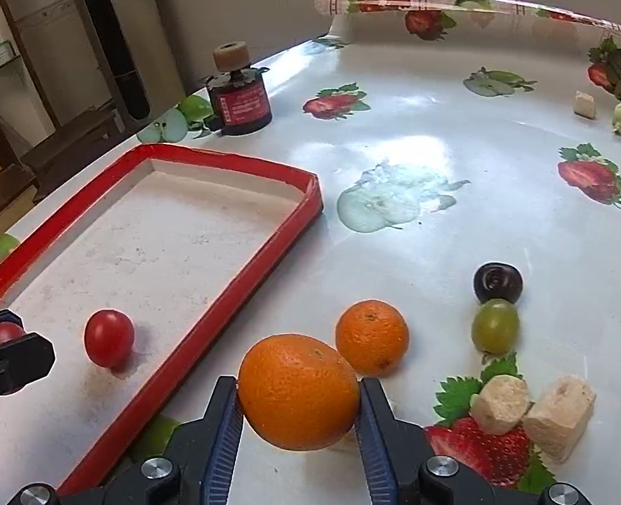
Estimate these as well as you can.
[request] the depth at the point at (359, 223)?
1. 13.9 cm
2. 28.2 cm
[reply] 2. 28.2 cm
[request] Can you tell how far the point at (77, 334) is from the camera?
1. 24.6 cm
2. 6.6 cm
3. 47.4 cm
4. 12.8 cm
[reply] 1. 24.6 cm
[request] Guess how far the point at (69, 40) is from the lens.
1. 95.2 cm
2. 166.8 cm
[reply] 2. 166.8 cm
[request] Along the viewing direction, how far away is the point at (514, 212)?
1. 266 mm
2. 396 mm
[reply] 1. 266 mm
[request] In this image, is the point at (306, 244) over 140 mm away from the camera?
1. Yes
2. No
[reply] 1. Yes
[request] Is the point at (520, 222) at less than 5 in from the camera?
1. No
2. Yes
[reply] 1. No
